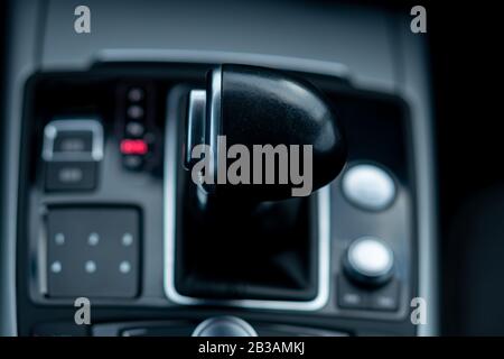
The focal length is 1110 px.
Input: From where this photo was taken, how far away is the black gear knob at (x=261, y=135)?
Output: about 58.1 centimetres
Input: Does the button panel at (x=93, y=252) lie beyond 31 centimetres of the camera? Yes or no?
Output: yes
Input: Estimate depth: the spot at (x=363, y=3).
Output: about 76.1 centimetres
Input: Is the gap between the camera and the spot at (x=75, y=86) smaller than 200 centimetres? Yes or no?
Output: yes
